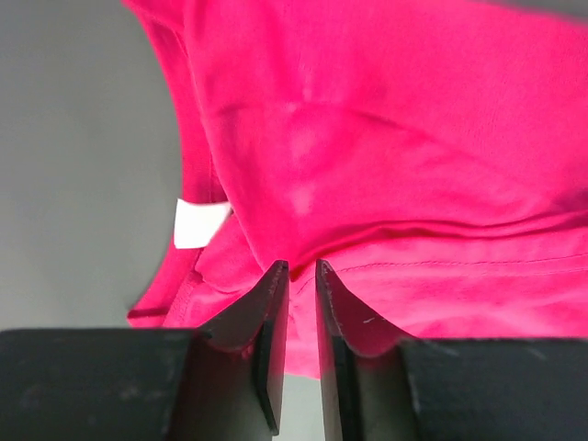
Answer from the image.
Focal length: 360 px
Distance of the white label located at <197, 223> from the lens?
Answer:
Roughly 169 mm.
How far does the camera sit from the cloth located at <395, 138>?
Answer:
149 mm, roughly.
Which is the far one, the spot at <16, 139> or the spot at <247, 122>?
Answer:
It would be the spot at <16, 139>.
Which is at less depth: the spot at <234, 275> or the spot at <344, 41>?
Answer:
The spot at <344, 41> is closer.
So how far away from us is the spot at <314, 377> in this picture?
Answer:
Looks like 232 mm.
